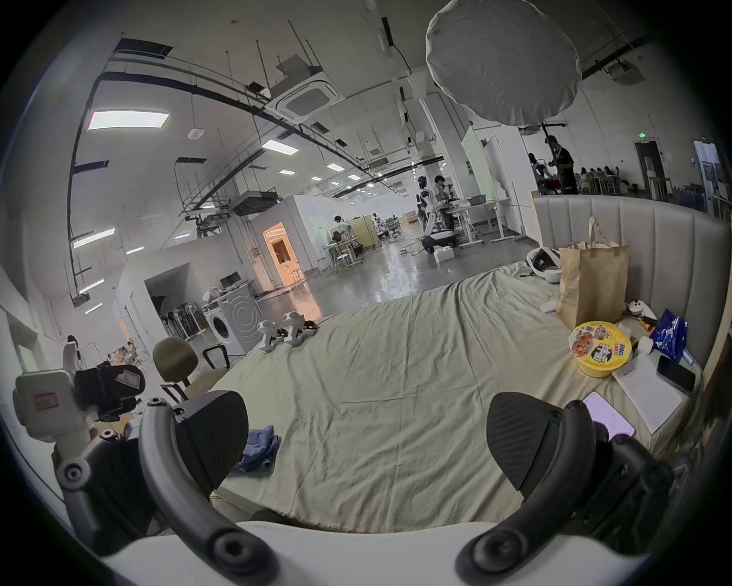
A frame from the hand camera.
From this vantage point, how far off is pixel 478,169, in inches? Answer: ~134.9 inches
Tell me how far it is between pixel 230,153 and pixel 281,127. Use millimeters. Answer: ~2605 millimeters
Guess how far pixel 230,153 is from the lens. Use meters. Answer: ~5.036 meters
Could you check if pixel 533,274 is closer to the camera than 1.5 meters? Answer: yes
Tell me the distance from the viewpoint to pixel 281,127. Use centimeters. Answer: ~391.9 centimeters
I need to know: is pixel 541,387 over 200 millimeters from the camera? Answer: yes
